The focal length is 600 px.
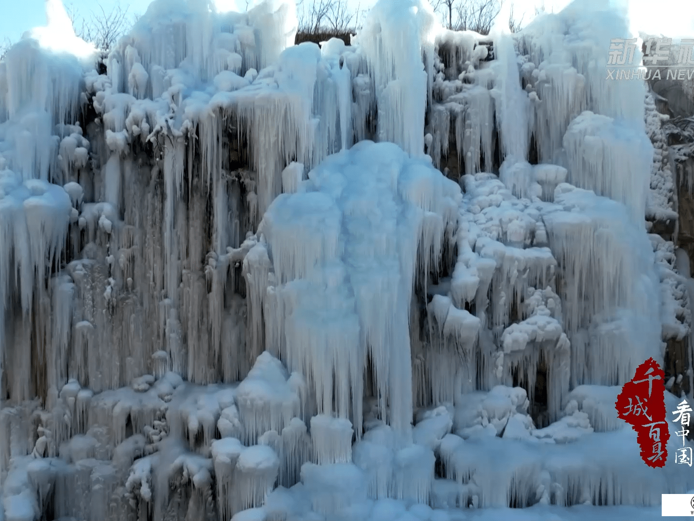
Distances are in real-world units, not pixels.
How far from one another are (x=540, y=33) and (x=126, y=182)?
5.11 metres

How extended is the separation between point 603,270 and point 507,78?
2.38 meters

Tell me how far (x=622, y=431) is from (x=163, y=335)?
15.1ft

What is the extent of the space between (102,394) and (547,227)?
4.87 meters

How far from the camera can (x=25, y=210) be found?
18.5ft

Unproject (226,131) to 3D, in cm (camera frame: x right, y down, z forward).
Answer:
(-126, -135, 625)

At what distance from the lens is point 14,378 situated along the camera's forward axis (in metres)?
5.97

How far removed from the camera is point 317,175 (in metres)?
6.13

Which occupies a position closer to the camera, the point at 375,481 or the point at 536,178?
the point at 375,481

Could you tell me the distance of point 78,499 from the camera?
18.7 feet

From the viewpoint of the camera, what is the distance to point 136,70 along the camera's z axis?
6369mm

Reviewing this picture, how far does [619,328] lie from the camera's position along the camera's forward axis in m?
6.11

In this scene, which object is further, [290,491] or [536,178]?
[536,178]

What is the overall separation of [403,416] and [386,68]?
3.75 metres

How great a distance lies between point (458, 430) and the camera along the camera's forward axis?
5928 millimetres

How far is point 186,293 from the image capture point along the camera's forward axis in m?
6.26

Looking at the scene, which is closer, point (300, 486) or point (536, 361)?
point (300, 486)

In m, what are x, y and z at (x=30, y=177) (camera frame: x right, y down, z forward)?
(-3.25, -0.85, 5.97)

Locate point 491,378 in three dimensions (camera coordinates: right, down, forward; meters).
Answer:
(1.44, 1.19, 6.17)

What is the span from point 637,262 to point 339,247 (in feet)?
9.94

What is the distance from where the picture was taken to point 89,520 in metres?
5.67
